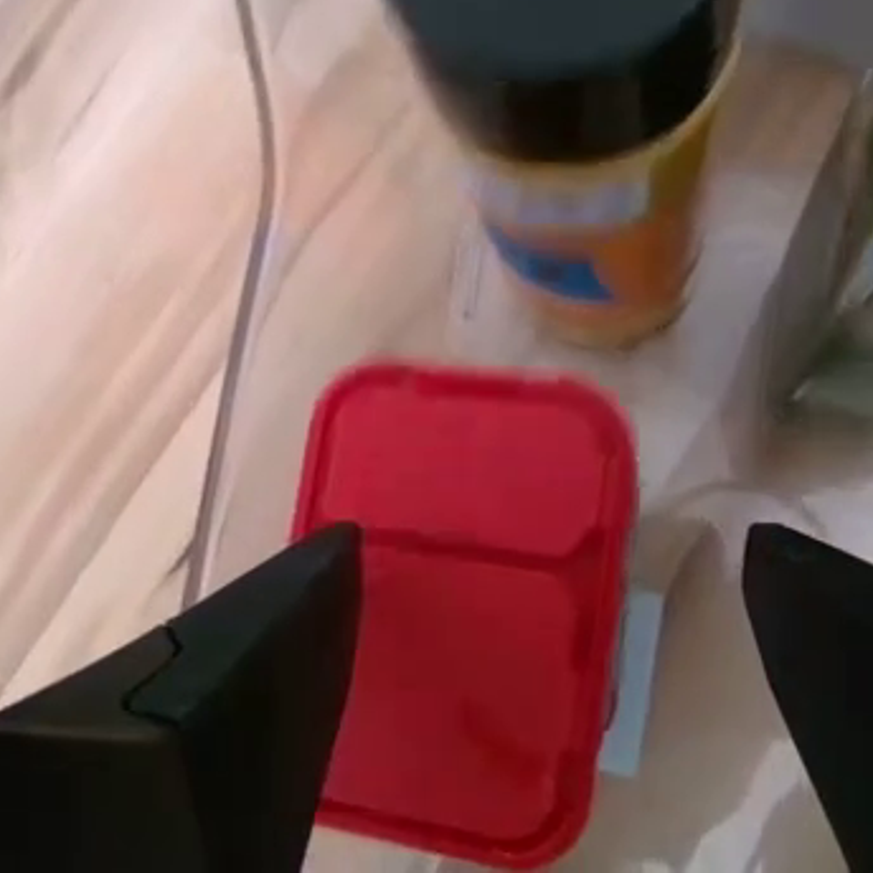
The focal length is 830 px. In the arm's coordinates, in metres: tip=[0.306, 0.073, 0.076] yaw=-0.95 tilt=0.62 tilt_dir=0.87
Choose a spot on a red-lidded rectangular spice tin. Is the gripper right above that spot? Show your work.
Red-lidded rectangular spice tin: at (458, 592)
Spot straight below the gripper: (559, 567)
Error right in the picture ≈ -0.015 m
Error up in the picture ≈ -0.003 m
Picture right, in the arm's axes = (cos(yaw), sin(yaw)) = (cos(-0.95), sin(-0.95)) = (0.582, -0.813)
Picture up, in the arm's axes = (-sin(yaw), cos(yaw)) = (0.813, 0.582)
Move = error right * picture right + error up * picture up = -0.015 * (0.582, -0.813) + (-0.003) * (0.813, 0.582) = (-0.011, 0.010) m
Goal = tip + move = (0.306, 0.073) + (-0.011, 0.010) = (0.295, 0.083) m
Distance to move = sqrt((-0.011)^2 + 0.010^2) = 0.015 m
Lined up (within 0.02 m)? 0.015 < 0.02, so yes
